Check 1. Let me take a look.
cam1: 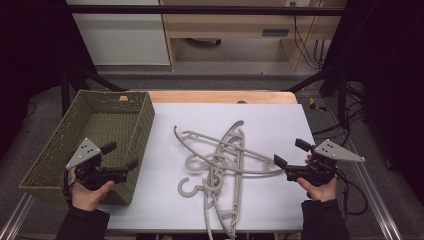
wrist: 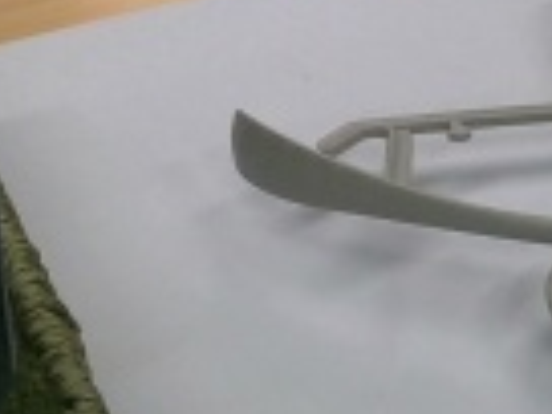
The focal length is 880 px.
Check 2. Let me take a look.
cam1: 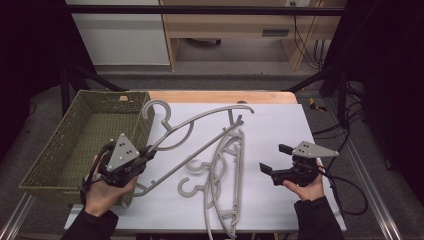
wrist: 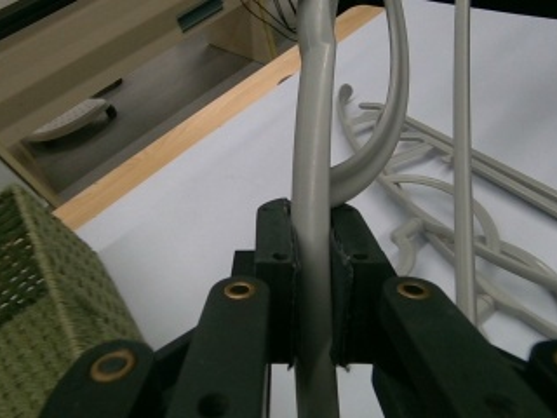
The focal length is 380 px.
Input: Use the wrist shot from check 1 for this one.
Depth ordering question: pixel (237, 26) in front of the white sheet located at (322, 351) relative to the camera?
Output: No
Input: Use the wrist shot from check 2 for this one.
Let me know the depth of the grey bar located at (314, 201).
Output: Roughly 3.7 inches
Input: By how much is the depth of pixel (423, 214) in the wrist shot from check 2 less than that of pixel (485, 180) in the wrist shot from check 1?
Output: 2.3 inches
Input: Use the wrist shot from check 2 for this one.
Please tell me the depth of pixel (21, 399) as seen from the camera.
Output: Roughly 12.1 inches
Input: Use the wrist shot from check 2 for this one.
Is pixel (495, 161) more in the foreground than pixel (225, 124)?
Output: Yes
